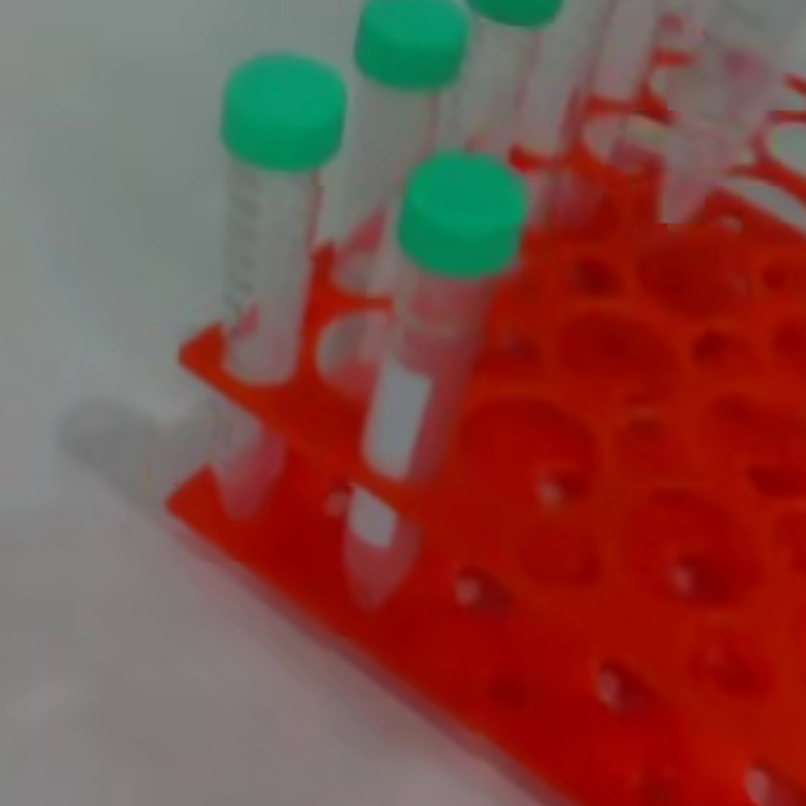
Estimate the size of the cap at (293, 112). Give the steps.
Physical size ~ 2.0 cm
Edge pixels: (223, 106), (345, 118)
Size in the image = sqrt((345 - 223)**2 + (118 - 106)**2) = 123 px
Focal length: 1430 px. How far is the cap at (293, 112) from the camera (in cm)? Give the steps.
Distance from the camera = focal length * physical size / size in the image = 1430 * 2.0 / 123 = 23.3 cm
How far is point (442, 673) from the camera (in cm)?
28.7
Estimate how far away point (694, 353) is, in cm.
31.3
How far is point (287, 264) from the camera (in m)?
0.259
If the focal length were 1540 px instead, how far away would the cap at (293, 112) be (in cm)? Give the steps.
Distance from the camera = focal length * physical size / size in the image = 1540 * 2.0 / 123 = 25.0 cm
